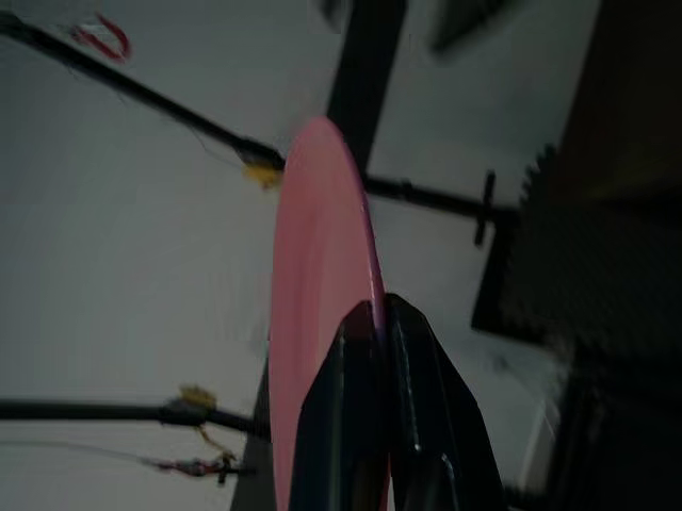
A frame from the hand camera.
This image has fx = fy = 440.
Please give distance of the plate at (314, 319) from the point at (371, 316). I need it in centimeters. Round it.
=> 12 centimetres.
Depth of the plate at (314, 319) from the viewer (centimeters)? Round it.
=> 21 centimetres.
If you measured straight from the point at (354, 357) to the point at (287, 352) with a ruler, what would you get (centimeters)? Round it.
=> 17 centimetres.
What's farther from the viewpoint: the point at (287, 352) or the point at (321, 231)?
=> The point at (287, 352).
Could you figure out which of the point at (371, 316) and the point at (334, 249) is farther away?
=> The point at (334, 249).
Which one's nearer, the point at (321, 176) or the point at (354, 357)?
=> The point at (354, 357).
